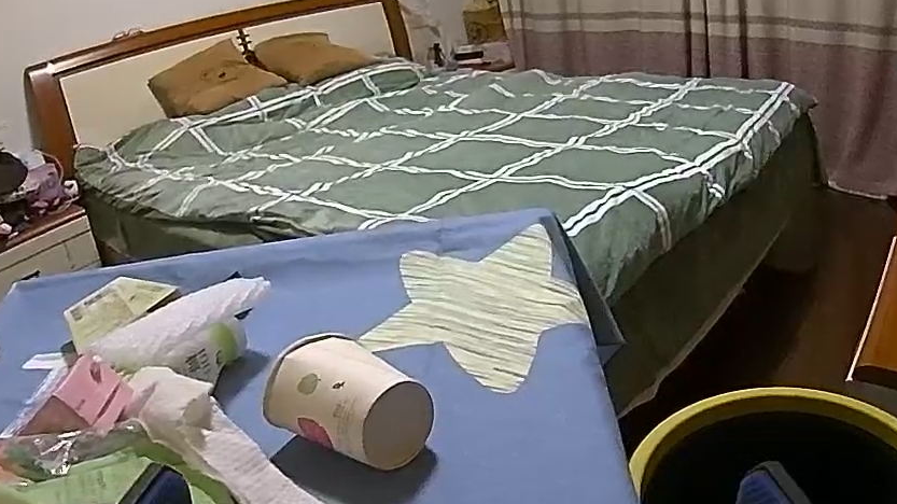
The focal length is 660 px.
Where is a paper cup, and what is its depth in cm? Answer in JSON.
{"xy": [347, 399], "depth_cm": 35.4}
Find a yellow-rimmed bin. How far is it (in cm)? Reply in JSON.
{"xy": [697, 498], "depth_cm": 45.9}
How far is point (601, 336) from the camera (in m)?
0.733
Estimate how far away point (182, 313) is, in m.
0.449
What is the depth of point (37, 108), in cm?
206.8
